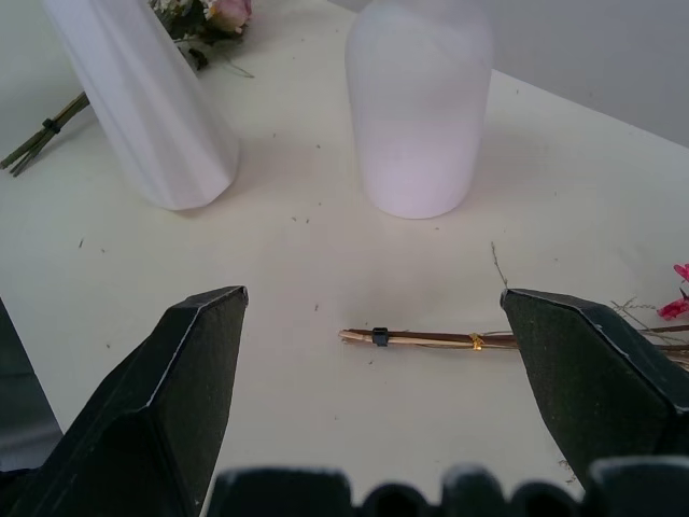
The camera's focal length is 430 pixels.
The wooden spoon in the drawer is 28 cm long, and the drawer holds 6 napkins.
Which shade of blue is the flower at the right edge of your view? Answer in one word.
Pink
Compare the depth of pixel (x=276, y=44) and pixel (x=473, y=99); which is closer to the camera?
pixel (x=473, y=99)
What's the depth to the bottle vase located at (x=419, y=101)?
207 millimetres
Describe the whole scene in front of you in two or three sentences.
Two pale vessels stand on a light-coloured surface, one with ridged sides and the other smooth. Two bundles of flower stems lie on the surface, one near the upper left and one to the right, with tiny dried bits scattered around. My dark gripper fingers reach in from the lower left and lower right.
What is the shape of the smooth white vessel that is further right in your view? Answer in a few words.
Roughly cylindrical with rounded edges
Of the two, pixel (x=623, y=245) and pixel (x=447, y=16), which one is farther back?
pixel (x=623, y=245)
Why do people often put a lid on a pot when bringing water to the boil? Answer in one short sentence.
A lid keeps heat in, so the water boils sooner.
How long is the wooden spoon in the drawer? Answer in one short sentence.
The wooden spoon is 28 cm long.
